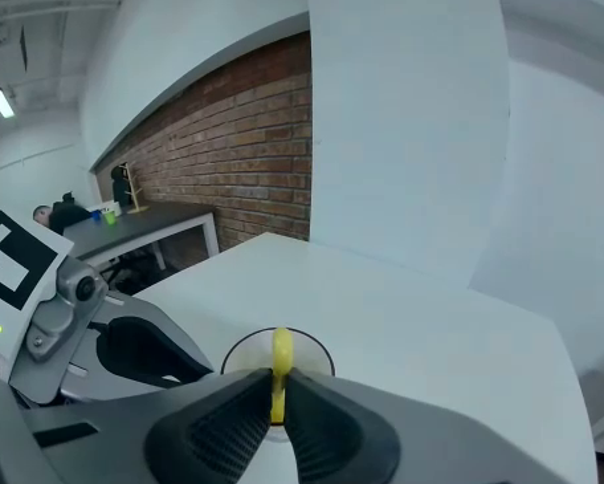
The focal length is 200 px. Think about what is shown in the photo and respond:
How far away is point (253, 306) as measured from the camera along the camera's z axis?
1.034 ft

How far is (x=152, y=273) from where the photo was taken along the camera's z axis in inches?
67.76

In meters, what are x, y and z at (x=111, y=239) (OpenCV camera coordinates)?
(-0.821, -0.040, 0.652)

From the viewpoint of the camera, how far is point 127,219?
3.103 feet

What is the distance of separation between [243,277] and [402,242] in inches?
14.07

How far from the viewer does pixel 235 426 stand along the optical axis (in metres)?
0.056

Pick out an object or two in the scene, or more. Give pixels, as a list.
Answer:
- brush handle [281, 374]

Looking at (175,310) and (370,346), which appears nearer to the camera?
(370,346)

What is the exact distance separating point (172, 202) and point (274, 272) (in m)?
1.311

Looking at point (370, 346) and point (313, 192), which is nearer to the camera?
point (370, 346)

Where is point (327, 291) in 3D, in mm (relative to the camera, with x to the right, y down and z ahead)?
(49, 90, 361)

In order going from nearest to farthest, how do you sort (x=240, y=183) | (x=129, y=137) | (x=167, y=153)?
(x=240, y=183)
(x=167, y=153)
(x=129, y=137)

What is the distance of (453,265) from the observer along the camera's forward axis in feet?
1.238

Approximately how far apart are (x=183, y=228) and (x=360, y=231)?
0.866 meters

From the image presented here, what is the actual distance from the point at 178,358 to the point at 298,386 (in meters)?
0.108

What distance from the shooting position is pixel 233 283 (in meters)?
0.378

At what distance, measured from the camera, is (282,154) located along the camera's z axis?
746 mm

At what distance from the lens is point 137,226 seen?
0.801 meters
